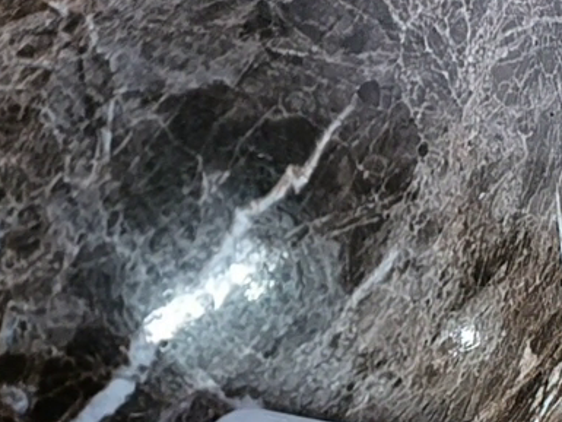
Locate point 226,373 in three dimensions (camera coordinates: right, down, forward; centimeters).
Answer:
(-1.0, 3.2, 9.5)

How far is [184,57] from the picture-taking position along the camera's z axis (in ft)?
0.264

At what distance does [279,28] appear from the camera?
8.9 cm

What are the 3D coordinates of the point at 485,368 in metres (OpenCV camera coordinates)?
(0.067, 0.049, 0.148)

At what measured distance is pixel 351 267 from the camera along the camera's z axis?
4.22 inches

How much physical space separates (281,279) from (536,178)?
0.317 feet

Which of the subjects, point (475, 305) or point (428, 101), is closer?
point (428, 101)

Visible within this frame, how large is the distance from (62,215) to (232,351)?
42 mm

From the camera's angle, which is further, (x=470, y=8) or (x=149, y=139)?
(x=470, y=8)

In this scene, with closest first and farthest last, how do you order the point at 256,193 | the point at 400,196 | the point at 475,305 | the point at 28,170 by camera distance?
1. the point at 28,170
2. the point at 256,193
3. the point at 400,196
4. the point at 475,305

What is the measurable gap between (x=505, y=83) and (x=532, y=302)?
7.5 cm

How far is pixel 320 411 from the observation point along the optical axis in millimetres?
110

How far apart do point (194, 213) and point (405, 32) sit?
0.062 metres

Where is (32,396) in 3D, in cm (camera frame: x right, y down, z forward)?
(-4.2, 3.1, 7.4)

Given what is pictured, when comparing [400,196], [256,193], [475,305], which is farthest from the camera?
[475,305]

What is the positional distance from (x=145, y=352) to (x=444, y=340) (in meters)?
0.085

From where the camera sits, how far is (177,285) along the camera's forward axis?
0.086m

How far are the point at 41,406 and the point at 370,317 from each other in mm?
73

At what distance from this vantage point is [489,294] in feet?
0.460

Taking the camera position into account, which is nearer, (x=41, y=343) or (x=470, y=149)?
(x=41, y=343)

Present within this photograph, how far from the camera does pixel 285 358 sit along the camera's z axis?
10.2 centimetres

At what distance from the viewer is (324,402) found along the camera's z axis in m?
0.111

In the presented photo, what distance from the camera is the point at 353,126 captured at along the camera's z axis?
10.2 cm
